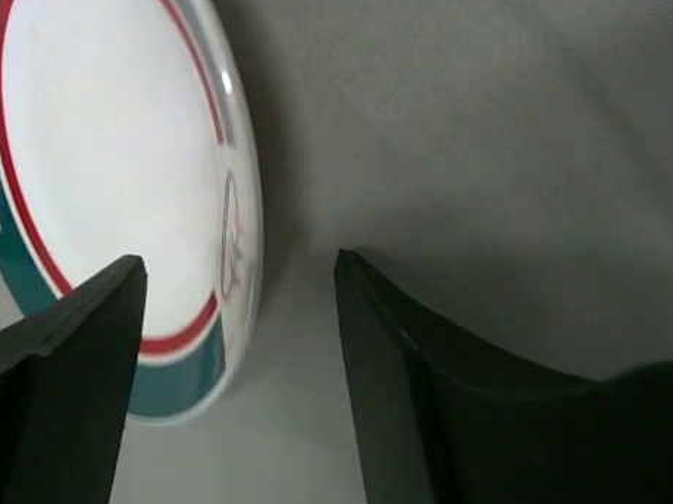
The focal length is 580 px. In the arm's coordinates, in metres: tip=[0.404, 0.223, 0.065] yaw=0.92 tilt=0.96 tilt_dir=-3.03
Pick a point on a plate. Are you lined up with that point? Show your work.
Plate: pixel (96, 96)
Spot straight below the gripper: (259, 257)
Gap right in the picture ~ -0.096 m
Gap up in the picture ~ 0.037 m
Picture right, in the arm's axes = (cos(yaw), sin(yaw)) = (cos(0.92), sin(0.92)) = (0.606, 0.796)
Picture up, in the arm's axes = (-sin(yaw), cos(yaw)) = (-0.796, 0.606)
Move = gap right * picture right + gap up * picture up = -0.096 * (0.606, 0.796) + 0.037 * (-0.796, 0.606) = (-0.088, -0.054) m
Goal = tip + move = (0.404, 0.223) + (-0.088, -0.054) = (0.316, 0.169) m
Length of the move = sqrt((-0.088)**2 + (-0.054)**2) = 0.103 m
Lined up (within 0.02 m)? 0.103 >= 0.02, so no
